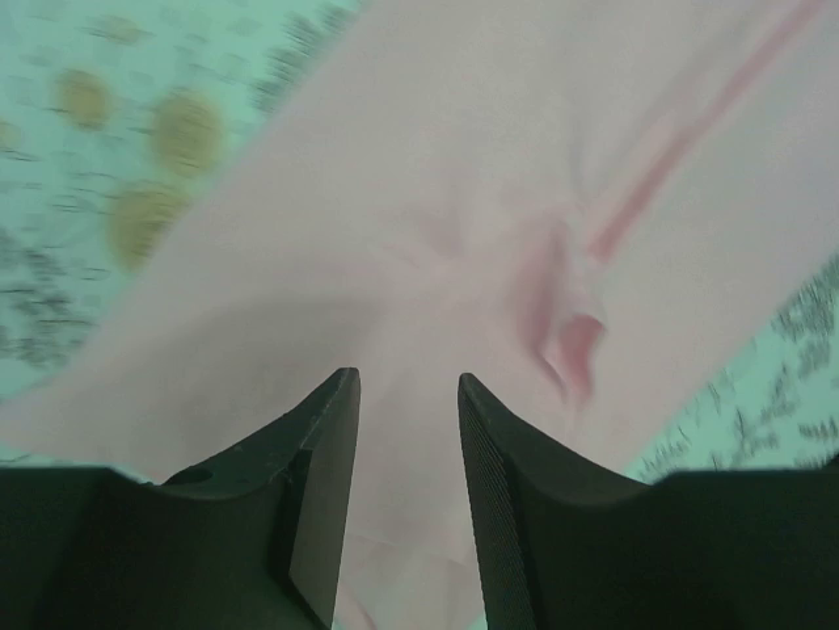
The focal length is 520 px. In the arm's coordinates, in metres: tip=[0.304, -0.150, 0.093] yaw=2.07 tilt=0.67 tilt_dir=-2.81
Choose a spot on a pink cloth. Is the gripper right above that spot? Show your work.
Pink cloth: at (505, 189)
Going straight down, the gripper lands at: (382, 320)
Gap right in the image ≈ 0.053 m
Gap up in the image ≈ 0.056 m
Image right, in the arm's axes = (cos(yaw), sin(yaw)) = (cos(2.07), sin(2.07)) = (-0.479, 0.878)
Image up, in the arm's axes = (-sin(yaw), cos(yaw)) = (-0.878, -0.479)
Move = gap right × image right + gap up × image up = 0.053 × (-0.479, 0.878) + 0.056 × (-0.878, -0.479) = (-0.075, 0.020) m
New position = tip + move = (0.304, -0.150) + (-0.075, 0.020) = (0.229, -0.130) m
Distance to move = √((-0.075)² + 0.020²) = 0.078 m
Lined up (within 0.02 m)? 0.078 ≥ 0.02, so no
